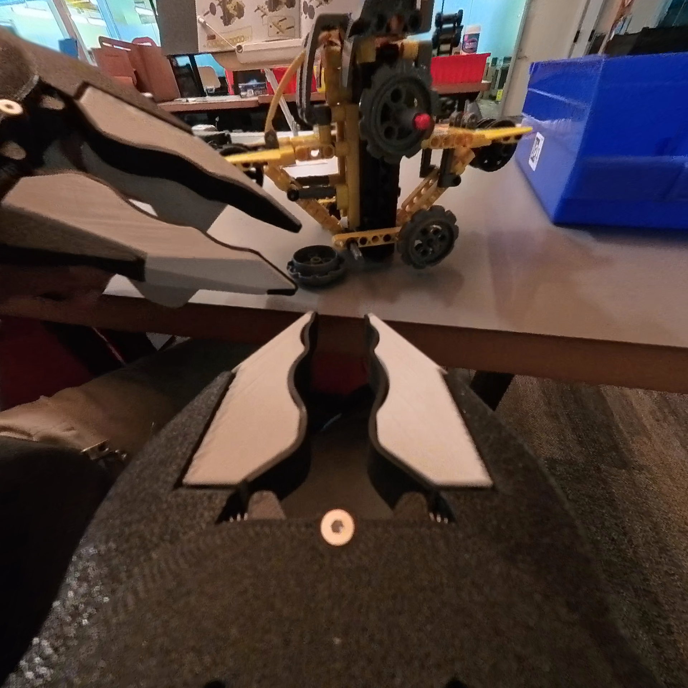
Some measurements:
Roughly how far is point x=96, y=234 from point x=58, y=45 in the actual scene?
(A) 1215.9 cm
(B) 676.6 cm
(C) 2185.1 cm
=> (B) 676.6 cm
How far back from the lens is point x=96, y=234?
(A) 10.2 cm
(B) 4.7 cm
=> (A) 10.2 cm
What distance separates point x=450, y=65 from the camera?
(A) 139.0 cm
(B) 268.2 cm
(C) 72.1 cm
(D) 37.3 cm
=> (A) 139.0 cm
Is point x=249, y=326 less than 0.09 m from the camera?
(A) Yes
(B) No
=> (B) No
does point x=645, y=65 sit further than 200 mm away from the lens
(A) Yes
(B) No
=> (A) Yes
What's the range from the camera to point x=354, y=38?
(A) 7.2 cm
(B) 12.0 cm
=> (B) 12.0 cm
